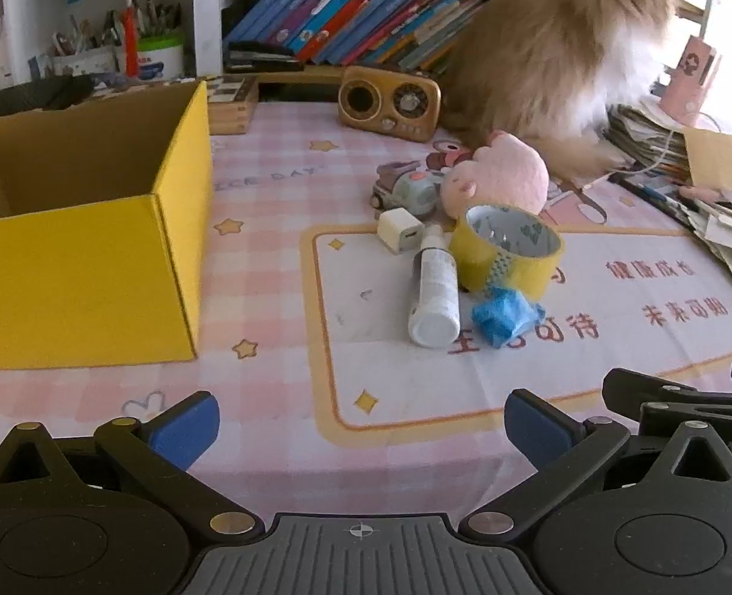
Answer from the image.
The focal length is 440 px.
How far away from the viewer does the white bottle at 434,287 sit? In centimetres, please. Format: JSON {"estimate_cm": 28}
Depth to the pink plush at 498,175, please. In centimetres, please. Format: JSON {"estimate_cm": 37}
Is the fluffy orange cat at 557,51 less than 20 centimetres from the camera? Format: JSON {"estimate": false}
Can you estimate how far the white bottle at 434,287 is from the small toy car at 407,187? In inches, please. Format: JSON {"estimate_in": 5}
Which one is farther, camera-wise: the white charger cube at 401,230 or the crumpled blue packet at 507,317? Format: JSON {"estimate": "white charger cube"}
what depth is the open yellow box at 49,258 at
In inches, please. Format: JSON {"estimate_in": 7}
